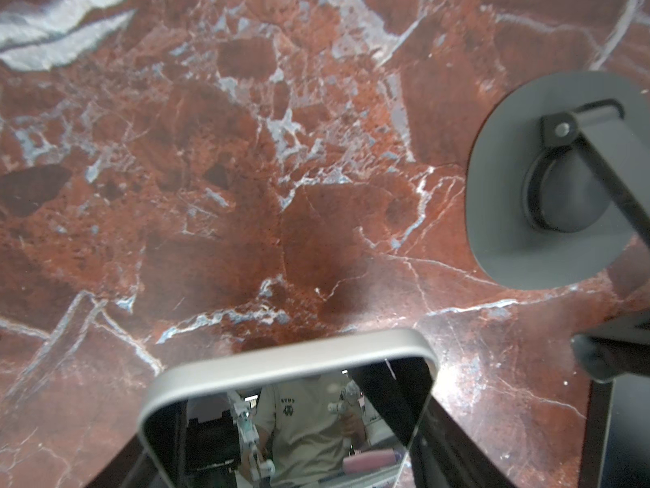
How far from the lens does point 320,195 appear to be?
108 mm

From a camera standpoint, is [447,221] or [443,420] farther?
[447,221]

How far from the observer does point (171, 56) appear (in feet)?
0.296

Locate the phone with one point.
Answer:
(285, 406)

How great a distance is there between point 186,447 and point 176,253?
0.063 m

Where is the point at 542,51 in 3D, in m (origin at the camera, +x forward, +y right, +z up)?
(0.110, 0.082, 0.068)

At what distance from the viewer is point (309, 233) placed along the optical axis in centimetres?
11.0

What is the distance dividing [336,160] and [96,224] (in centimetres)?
9.4

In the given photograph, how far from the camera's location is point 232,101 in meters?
0.096

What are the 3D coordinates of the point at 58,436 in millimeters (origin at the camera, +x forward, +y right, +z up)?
(110, -117, -78)

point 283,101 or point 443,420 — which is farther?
point 283,101

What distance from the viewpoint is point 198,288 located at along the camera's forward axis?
108mm

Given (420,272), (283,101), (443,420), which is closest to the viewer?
(443,420)

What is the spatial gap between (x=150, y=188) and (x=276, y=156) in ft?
0.159

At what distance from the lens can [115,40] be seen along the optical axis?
87 mm

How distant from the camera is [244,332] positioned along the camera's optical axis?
114mm

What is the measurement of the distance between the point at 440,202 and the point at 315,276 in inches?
2.31

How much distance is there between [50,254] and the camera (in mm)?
96
